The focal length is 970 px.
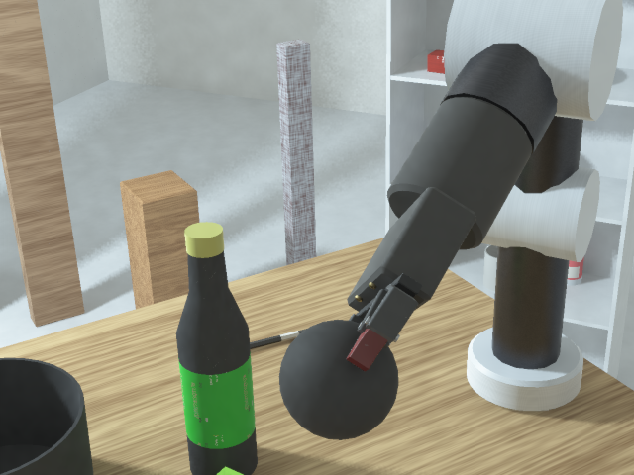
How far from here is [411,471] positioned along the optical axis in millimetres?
846

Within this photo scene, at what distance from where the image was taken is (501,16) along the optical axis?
59.4cm

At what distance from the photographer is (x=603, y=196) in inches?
83.09

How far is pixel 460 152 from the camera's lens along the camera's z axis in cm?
56.0

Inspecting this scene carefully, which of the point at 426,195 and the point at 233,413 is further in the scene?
the point at 233,413

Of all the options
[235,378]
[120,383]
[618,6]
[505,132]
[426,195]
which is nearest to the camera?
[426,195]

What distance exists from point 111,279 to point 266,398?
6.726ft

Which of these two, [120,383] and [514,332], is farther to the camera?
[120,383]

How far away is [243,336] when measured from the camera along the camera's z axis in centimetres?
78.9

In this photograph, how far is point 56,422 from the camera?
34.01 inches

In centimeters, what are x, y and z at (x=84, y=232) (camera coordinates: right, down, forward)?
(-77.2, -1.8, 322.0)

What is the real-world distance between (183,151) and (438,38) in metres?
1.815

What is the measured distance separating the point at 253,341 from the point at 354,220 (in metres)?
2.235

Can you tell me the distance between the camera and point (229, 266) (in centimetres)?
297.2

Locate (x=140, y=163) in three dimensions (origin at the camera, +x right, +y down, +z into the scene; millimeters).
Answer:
(-686, -286, 3759)

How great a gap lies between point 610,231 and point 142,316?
1.462 m

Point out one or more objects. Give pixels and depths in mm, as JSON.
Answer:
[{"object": "bottle", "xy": [215, 362], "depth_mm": 780}]

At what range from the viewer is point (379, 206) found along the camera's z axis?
10.971 ft
